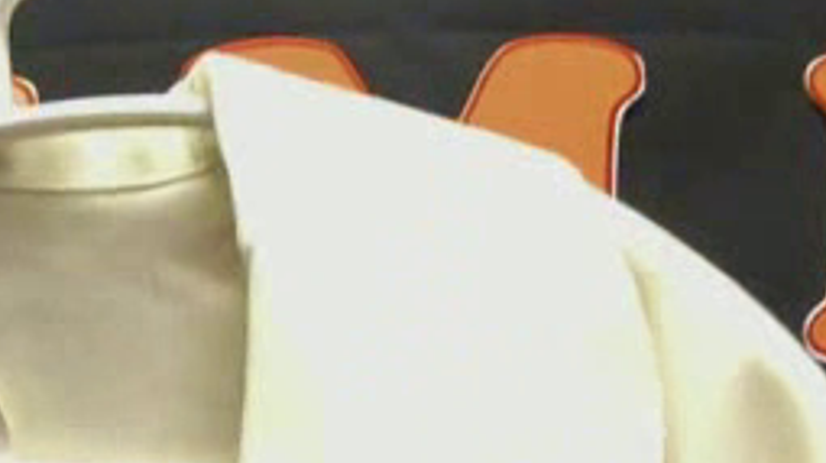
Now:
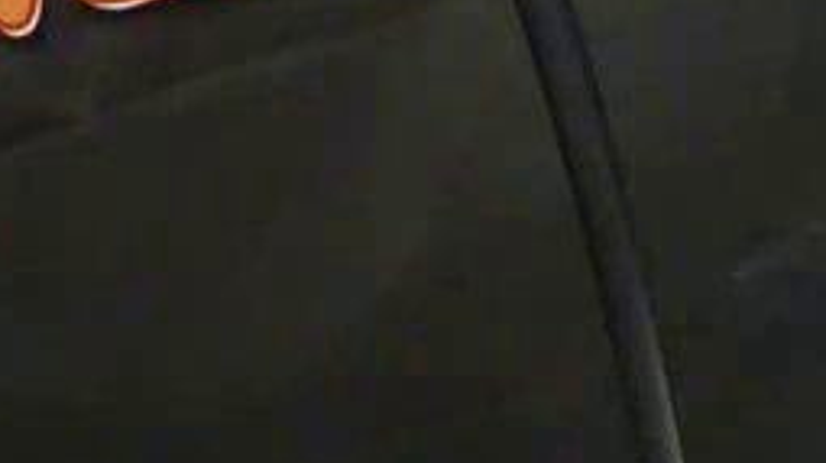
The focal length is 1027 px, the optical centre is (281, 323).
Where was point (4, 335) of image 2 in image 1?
out of view
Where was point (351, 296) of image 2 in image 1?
out of view
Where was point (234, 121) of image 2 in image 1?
out of view
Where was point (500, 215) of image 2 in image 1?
out of view
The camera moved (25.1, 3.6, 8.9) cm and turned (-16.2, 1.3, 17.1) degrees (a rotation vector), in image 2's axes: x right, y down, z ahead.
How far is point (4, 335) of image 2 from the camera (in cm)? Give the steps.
Same point in image 1: out of view, so can't triangulate
Depth by eye ≈ 81.5 cm
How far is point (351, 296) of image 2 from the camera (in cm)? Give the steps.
Same point in image 1: out of view, so can't triangulate
Depth by eye ≈ 82.4 cm
